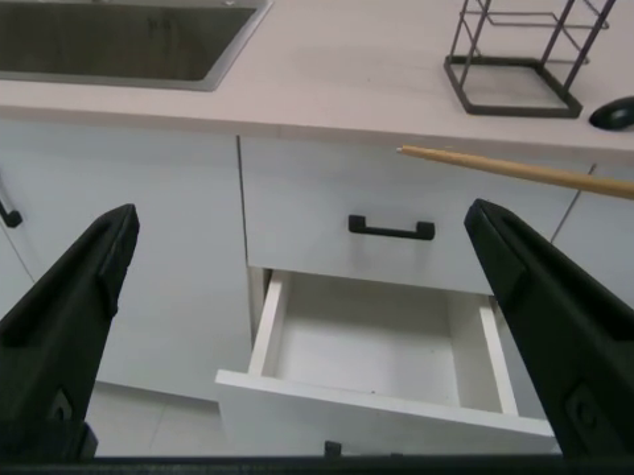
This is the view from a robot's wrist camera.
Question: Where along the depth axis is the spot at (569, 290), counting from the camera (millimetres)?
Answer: approximately 99 mm

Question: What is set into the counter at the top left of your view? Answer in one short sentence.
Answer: It is a metal sink.

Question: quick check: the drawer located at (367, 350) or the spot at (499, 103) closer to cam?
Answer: the spot at (499, 103)

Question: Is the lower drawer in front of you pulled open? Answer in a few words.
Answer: Yes, it's open.

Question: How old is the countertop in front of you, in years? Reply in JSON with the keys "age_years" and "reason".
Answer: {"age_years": null, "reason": "I can't tell the countertop's age from a photo."}

